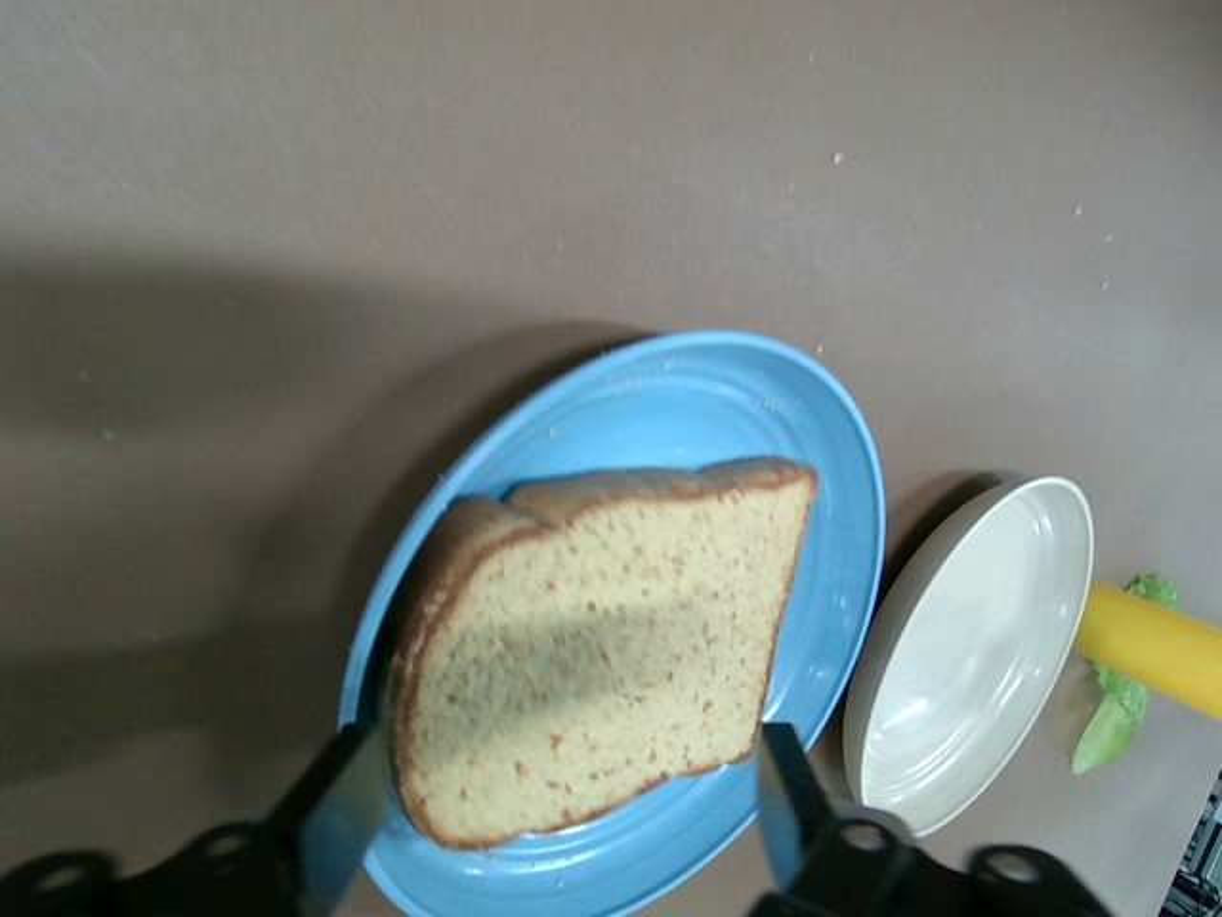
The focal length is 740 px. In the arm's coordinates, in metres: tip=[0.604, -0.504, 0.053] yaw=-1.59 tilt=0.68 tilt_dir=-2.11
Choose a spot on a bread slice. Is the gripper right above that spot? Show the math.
Bread slice: pixel (600, 648)
Spot straight below the gripper: (498, 666)
Error right in the picture ≈ 0.031 m
Error up in the picture ≈ -0.007 m (as if seen from straight overhead; perspective puts the point's pixel above the landing spot)
Picture right, in the arm's axes = (cos(yaw), sin(yaw)) = (cos(-1.59), sin(-1.59)) = (-0.019, -1.000)
Picture up, in the arm's axes = (-sin(yaw), cos(yaw)) = (1.000, -0.019)
Move = error right × picture right + error up × picture up = 0.031 × (-0.019, -1.000) + (-0.007) × (1.000, -0.019) = (-0.008, -0.031) m
New position = tip + move = (0.604, -0.504) + (-0.008, -0.031) = (0.596, -0.535) m
Length of the move = √((-0.008)² + (-0.031)²) = 0.032 m
Lined up (within 0.02 m)? 0.032 ≥ 0.02, so no
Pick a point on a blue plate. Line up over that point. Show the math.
Blue plate: pixel (629, 392)
Spot straight below the gripper: (498, 666)
Error right in the picture ≈ 0.056 m
Error up in the picture ≈ 0.058 m
Picture right, in the arm's axes = (cos(yaw), sin(yaw)) = (cos(-1.59), sin(-1.59)) = (-0.019, -1.000)
Picture up, in the arm's axes = (-sin(yaw), cos(yaw)) = (1.000, -0.019)
Move = error right × picture right + error up × picture up = 0.056 × (-0.019, -1.000) + 0.058 × (1.000, -0.019) = (0.057, -0.057) m
New position = tip + move = (0.604, -0.504) + (0.057, -0.057) = (0.661, -0.561) m
Length of the move = √(0.057² + (-0.057)²) = 0.081 m
Lined up already (within 0.02 m)? 0.081 ≥ 0.02, so no
